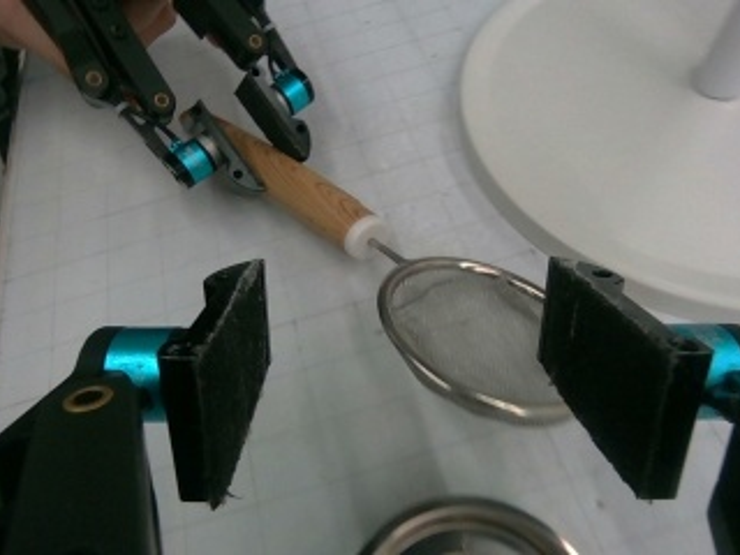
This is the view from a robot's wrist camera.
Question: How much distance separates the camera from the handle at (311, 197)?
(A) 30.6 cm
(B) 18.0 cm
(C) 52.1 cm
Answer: B

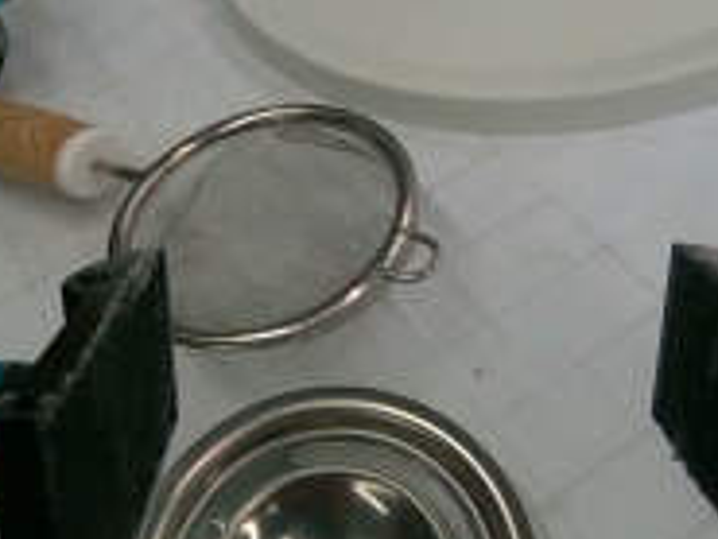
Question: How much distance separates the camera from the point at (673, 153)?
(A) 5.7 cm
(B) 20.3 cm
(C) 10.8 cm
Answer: B

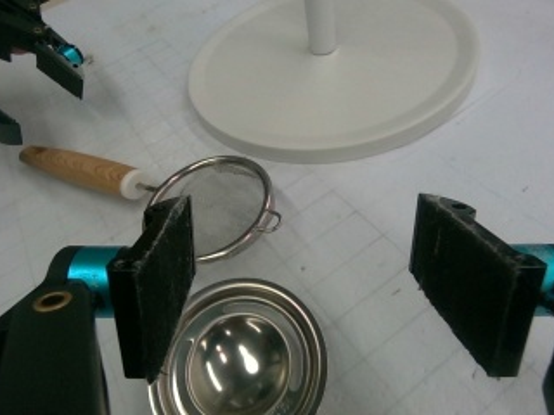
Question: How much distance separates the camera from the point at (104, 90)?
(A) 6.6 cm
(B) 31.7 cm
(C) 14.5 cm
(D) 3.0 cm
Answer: B

